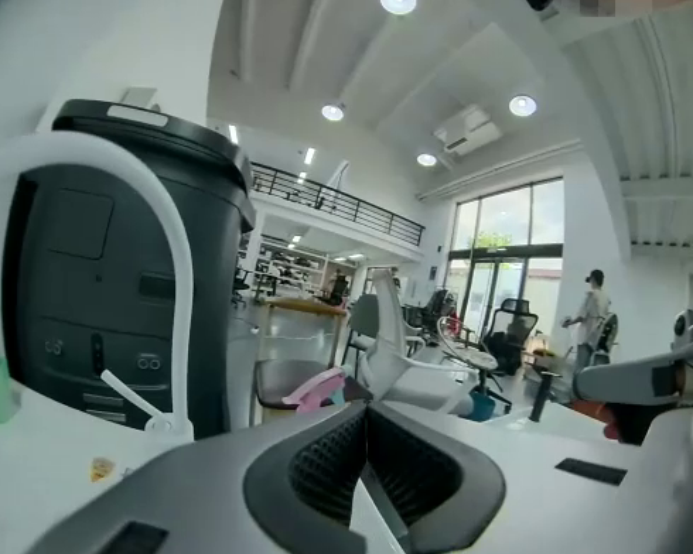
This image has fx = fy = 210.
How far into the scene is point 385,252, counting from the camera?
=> 660 centimetres.
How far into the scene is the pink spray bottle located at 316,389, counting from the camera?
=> 22 centimetres.
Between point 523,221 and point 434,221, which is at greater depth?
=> Point 434,221.
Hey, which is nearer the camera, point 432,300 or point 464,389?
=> Point 464,389.
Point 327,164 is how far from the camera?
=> 581 centimetres.
